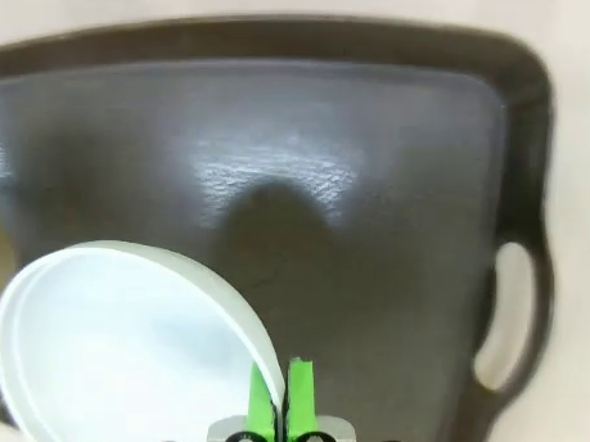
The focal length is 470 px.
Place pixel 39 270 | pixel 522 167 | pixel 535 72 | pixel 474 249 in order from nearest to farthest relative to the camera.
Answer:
pixel 39 270 < pixel 535 72 < pixel 522 167 < pixel 474 249

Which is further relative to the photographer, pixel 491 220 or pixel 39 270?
pixel 491 220

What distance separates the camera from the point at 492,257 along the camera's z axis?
239mm

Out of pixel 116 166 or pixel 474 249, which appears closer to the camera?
pixel 474 249

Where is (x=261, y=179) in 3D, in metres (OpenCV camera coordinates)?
(-0.018, -0.023, 0.250)

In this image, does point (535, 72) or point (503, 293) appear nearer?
point (535, 72)

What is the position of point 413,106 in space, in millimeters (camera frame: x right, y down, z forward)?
(61, -60, 231)

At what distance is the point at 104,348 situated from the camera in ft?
0.53

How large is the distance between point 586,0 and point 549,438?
0.898ft

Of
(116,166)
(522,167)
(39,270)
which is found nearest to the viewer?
(39,270)

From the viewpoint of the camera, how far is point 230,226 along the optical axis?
0.853 ft

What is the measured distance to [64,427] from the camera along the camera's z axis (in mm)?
162

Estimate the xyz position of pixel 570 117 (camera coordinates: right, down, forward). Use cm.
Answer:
(14.9, -5.8, 21.9)

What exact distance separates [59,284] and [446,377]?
0.717ft

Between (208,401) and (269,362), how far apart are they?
0.170ft

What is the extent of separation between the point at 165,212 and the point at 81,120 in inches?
3.15

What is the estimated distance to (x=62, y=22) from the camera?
250 millimetres

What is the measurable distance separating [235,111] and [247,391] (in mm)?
150

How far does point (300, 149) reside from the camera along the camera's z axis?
0.803 feet

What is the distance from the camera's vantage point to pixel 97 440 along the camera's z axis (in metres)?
0.17

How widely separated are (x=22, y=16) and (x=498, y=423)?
1.352ft

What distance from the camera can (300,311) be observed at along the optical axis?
264 mm

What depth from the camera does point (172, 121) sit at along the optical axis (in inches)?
9.95
